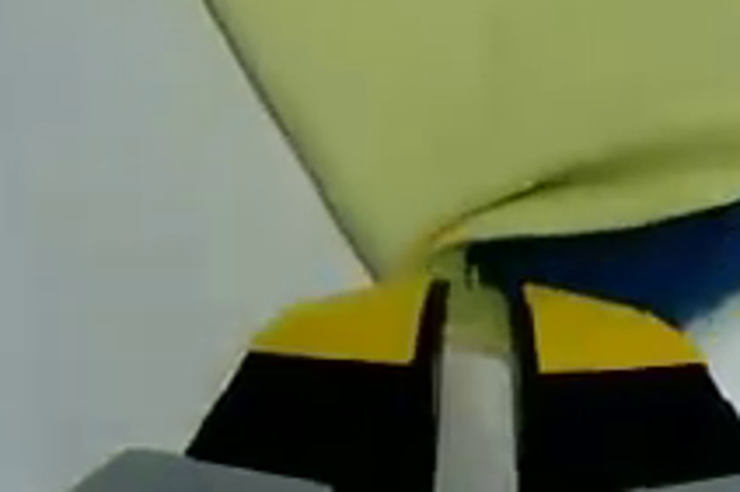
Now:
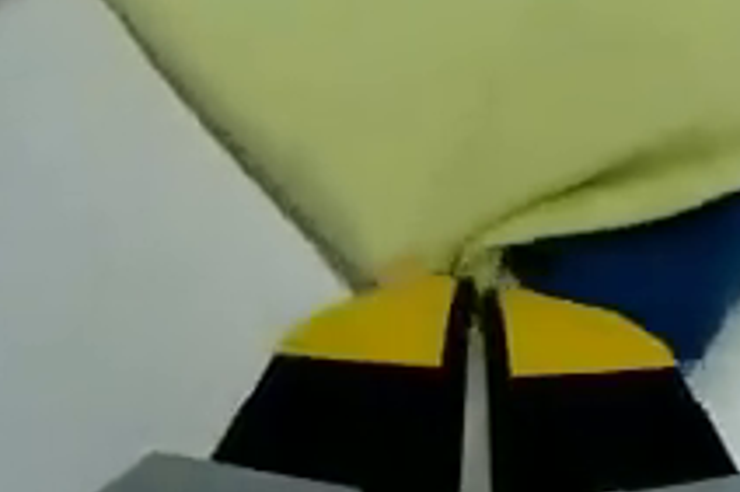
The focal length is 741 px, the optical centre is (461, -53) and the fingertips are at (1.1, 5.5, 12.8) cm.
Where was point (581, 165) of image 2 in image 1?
[589, 149]
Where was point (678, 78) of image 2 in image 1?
[700, 66]
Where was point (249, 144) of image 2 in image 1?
[272, 80]
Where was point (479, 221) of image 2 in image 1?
[478, 200]
